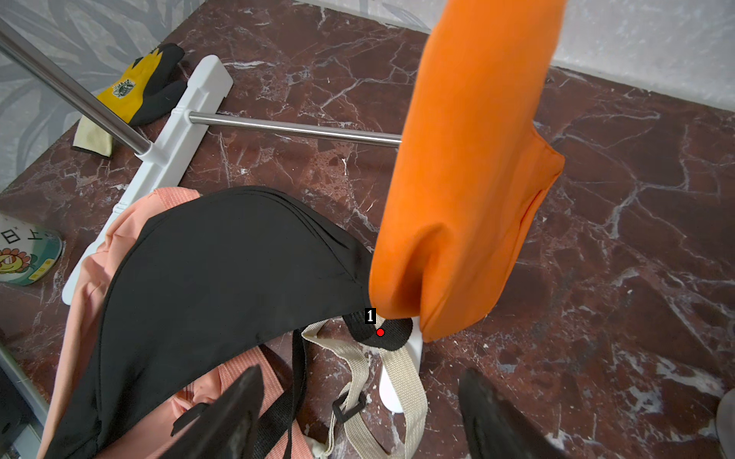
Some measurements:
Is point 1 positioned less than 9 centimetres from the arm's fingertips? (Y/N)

N

